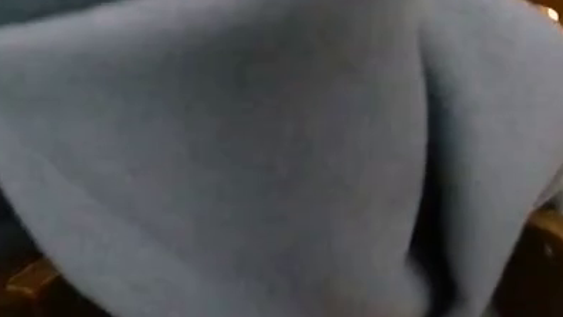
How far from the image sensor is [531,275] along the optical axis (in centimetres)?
8.6

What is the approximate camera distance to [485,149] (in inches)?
2.46

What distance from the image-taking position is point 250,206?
53 mm

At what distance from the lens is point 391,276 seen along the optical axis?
6.5 centimetres

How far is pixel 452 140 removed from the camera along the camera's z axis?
63mm

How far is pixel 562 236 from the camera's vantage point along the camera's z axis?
0.255 feet

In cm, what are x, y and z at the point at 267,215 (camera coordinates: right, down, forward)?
(-0.2, 0.7, 5.4)

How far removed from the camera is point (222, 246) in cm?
5.5

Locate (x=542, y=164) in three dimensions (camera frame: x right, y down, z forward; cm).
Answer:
(3.8, 0.1, 6.7)

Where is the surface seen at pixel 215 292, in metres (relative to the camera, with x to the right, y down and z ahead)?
(-0.008, 0.016, 0.058)

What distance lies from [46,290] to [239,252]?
2.7 cm

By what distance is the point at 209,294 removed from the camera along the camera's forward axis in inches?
2.30

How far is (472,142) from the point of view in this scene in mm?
62
